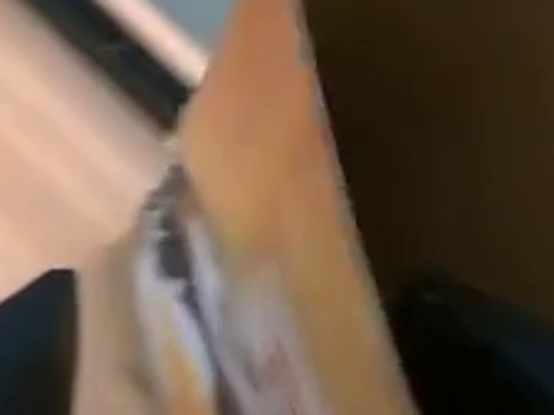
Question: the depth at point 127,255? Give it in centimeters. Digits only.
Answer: 33.3

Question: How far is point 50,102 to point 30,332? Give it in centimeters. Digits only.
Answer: 27.6

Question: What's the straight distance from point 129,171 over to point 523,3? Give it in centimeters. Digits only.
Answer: 22.7

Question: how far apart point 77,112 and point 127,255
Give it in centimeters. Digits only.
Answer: 6.7

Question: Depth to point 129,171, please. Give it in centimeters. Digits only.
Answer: 34.3

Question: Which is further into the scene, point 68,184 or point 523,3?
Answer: point 68,184

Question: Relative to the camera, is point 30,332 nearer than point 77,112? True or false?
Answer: true

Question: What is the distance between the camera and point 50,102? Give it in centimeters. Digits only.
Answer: 33.9

